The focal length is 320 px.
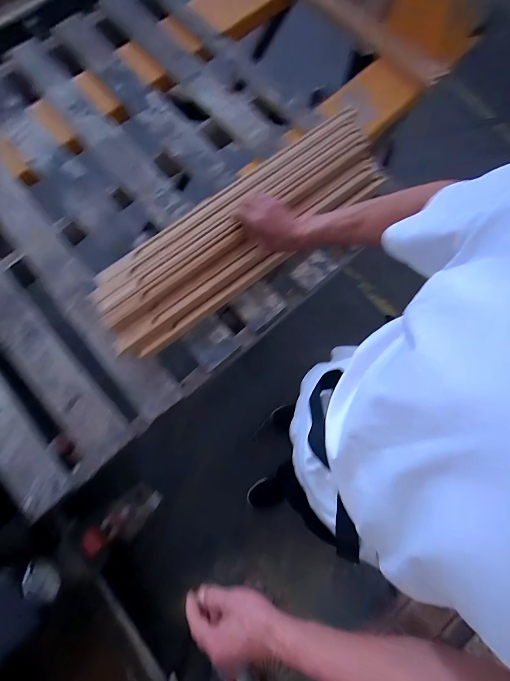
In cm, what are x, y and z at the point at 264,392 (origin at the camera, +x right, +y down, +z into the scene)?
(5.5, 30.4, 188.1)

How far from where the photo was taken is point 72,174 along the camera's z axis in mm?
808

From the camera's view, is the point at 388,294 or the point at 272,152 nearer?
the point at 272,152

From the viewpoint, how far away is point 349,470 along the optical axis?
0.348 metres

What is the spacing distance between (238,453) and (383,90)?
169.3 cm

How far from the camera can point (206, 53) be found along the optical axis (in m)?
0.939

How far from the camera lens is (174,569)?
4.313ft

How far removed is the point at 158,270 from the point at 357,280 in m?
1.223

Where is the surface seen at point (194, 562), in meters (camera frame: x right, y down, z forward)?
(-0.261, 0.963, 1.391)

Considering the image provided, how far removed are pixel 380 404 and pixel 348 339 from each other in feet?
4.555

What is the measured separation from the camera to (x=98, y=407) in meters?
0.651

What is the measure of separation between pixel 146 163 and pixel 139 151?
0.061 m

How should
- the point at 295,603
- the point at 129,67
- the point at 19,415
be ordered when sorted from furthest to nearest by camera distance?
the point at 295,603 → the point at 129,67 → the point at 19,415

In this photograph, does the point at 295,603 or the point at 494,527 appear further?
the point at 295,603

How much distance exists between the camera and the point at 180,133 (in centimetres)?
83.3

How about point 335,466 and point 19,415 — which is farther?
point 19,415

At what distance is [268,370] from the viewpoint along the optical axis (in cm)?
184.4

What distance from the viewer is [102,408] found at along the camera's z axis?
2.137ft

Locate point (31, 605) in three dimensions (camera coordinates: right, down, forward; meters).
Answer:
(-0.373, 0.441, 0.535)

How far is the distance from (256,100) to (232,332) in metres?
0.673

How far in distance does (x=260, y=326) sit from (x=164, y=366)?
223 millimetres

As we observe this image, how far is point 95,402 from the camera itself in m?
0.653

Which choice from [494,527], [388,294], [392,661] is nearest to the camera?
[494,527]
